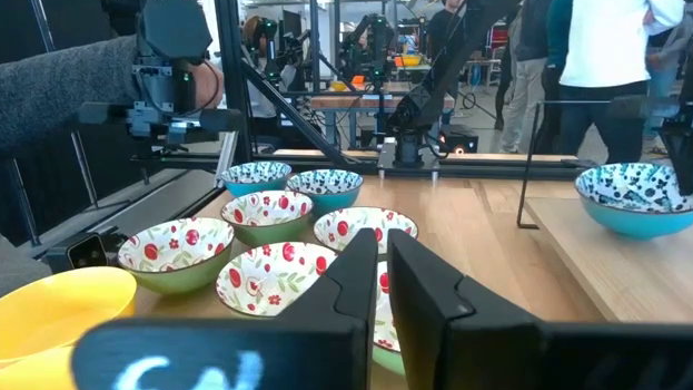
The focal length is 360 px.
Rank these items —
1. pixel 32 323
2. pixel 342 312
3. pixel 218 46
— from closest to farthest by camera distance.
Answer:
1. pixel 342 312
2. pixel 32 323
3. pixel 218 46

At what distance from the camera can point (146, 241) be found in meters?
0.417

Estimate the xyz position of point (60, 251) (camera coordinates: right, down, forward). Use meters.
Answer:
(-0.300, 0.059, 0.378)

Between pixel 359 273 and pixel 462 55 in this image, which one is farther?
pixel 462 55

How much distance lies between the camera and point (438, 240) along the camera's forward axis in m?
0.517

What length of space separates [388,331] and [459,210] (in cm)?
32.9

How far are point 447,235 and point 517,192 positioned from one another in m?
0.226

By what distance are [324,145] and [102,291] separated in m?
0.510

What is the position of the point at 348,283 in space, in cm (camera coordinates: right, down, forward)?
(0.0, 1.7, 7.2)

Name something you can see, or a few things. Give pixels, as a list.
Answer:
- raised wooden board (614,260)

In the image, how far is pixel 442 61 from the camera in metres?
0.634

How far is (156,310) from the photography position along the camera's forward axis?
0.366 meters

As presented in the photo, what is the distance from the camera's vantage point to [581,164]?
771 millimetres

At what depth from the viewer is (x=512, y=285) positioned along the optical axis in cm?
42.3

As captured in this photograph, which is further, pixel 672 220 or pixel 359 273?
pixel 672 220

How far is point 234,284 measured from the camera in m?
0.378

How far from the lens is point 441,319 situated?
6.5 centimetres

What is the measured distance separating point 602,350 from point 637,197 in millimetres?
594
